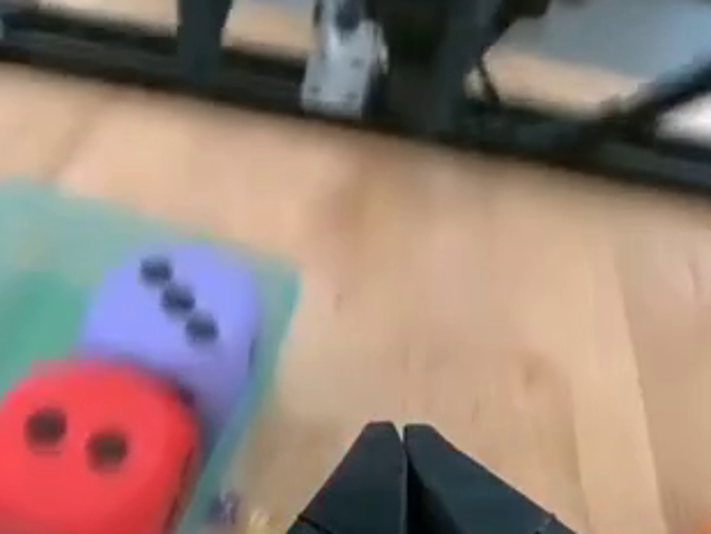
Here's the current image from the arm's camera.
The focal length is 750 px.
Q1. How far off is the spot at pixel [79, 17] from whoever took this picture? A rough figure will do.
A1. Approximately 0.64 meters.

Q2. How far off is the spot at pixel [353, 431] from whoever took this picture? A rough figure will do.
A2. Approximately 0.41 meters.

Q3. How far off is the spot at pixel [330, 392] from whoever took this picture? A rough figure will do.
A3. Approximately 0.43 meters.

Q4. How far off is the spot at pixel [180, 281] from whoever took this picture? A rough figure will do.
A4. Approximately 0.36 meters.

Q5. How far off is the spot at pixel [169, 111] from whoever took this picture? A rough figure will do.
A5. Approximately 0.60 meters.

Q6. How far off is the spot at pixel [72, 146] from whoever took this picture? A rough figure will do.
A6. Approximately 0.55 meters.

